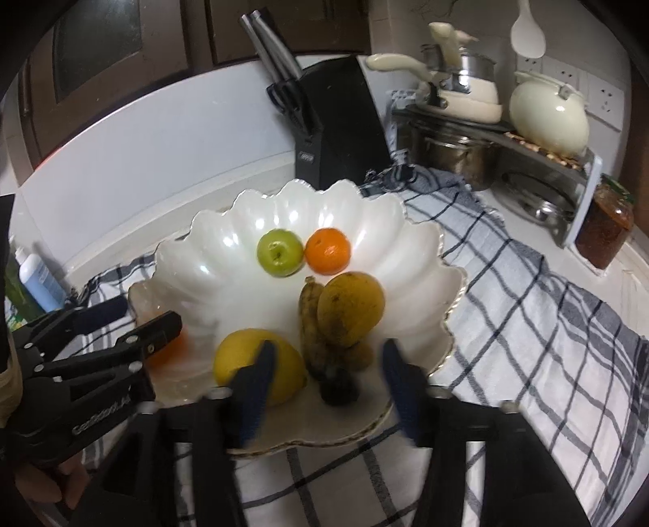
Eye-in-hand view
From the viewpoint of this photo, the spot at pixel x=485, y=422 is 6.2 cm away.
From the viewpoint of this photo, the spot at pixel x=463, y=157 is 35.2 cm away.
From the viewpoint of this photo, the spot at pixel x=510, y=358 is 17.6 cm away.
From the viewpoint of this photo, the spot at pixel x=467, y=427 is 6.0 cm away.
From the viewpoint of this photo, the spot at pixel x=276, y=133 is 38.8 cm away.
From the viewpoint of this photo, the spot at pixel x=400, y=342 is 18.1 cm away.
Measured from the camera, the spot at pixel x=161, y=163 is 30.8 cm away.
Measured in 3D, the distance from the spot at pixel x=510, y=358 to the spot at pixel x=463, y=157 is 34.1 cm.
